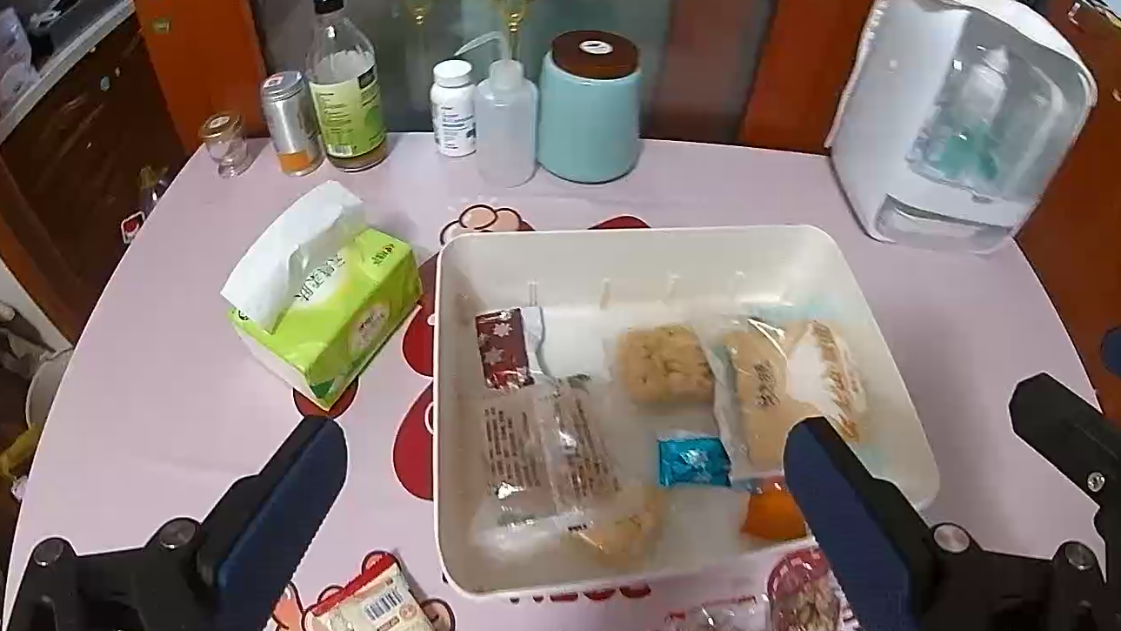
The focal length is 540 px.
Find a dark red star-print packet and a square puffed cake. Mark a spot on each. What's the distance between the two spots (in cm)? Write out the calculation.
Dark red star-print packet: at (507, 348), depth ≈ 39.9 cm
Square puffed cake: at (663, 365), depth ≈ 38.1 cm
Gap in the image plane ≈ 11.6 cm
Depth gap = 39.9 - 38.1 = 1.8 cm
Total distance = √(gap in the image plane² + depth gap²) = √(11.6² + 1.8²) = 11.7 cm
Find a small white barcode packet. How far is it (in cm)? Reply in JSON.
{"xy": [385, 627], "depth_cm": 25.8}
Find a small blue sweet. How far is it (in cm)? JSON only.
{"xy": [694, 461], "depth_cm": 34.2}
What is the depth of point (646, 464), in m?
0.352
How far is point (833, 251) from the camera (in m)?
0.390
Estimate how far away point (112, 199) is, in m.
1.063
